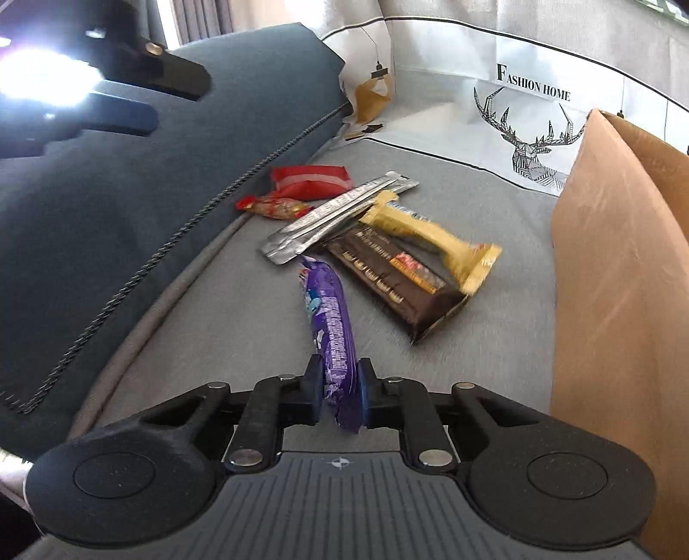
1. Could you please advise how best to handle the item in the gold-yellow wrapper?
Please grip it gently around the middle so that the contents aren't crushed.
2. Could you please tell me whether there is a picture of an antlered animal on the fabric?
Yes, there is.
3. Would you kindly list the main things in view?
Several wrapped snacks, a blue-grey cushion, printed fabric, a brown paper or cardboard container and black gripper parts.
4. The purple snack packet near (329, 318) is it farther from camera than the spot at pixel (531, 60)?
No
